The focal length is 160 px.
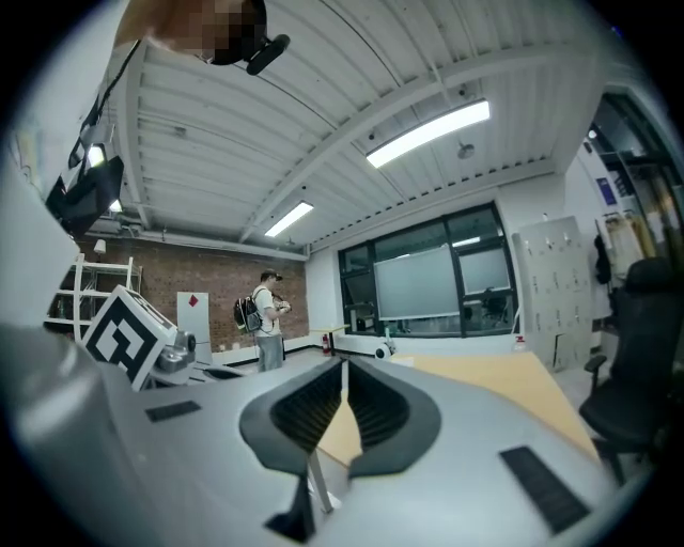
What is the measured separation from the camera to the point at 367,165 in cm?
177.2

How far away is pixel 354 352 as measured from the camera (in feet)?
11.144

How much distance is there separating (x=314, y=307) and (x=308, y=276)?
88.8cm

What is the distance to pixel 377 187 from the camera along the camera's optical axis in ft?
7.309

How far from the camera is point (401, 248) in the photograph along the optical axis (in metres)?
3.162

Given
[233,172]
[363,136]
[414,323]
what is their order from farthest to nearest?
1. [414,323]
2. [233,172]
3. [363,136]

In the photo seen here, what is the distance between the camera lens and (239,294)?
3.109 meters

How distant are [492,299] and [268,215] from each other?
404.0cm

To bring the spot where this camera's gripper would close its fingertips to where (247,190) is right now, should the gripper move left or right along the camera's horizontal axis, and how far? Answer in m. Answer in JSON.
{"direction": "left", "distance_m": 1.358}

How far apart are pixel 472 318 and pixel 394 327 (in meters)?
1.498

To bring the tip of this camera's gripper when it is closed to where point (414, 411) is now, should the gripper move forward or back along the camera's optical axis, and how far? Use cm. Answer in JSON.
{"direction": "back", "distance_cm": 4.9}

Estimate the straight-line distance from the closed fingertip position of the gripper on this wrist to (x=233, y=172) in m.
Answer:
2.391

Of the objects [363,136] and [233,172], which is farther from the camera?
[233,172]

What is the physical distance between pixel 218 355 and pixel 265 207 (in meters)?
2.883

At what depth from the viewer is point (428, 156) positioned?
160.8cm

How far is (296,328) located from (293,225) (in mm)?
2546

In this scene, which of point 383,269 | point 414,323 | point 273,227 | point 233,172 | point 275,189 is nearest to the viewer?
point 233,172

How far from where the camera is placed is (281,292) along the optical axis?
3872mm

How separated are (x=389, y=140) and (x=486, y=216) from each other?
2.274 meters

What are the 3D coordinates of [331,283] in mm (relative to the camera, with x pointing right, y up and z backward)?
(-286, -172, -3876)

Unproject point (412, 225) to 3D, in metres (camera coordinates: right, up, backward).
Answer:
(1.363, 1.012, -3.001)

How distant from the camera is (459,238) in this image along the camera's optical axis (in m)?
2.421

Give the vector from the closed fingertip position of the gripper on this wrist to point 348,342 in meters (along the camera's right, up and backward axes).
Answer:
(0.127, -1.448, -3.413)

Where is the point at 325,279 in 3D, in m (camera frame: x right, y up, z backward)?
(-0.458, -0.071, -4.013)

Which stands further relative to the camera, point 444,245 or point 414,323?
point 414,323

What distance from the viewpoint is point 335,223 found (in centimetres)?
330.9

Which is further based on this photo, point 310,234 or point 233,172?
point 310,234
